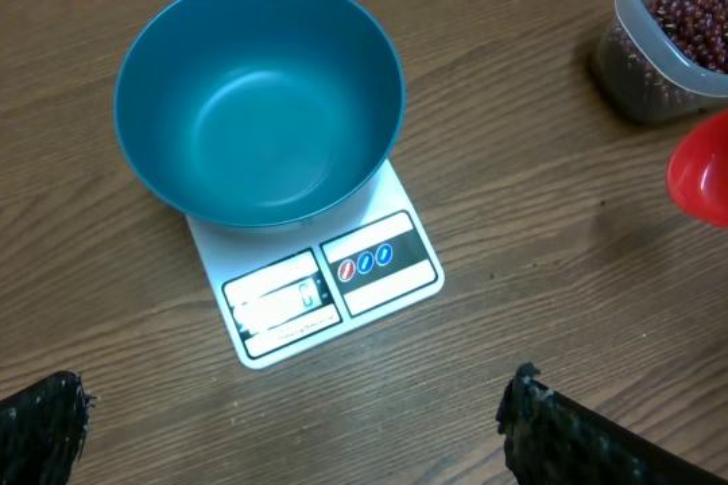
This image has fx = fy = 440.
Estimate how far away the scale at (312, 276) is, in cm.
30.6
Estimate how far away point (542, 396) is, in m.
0.083
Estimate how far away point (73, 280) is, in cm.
32.5
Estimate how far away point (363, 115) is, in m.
0.297
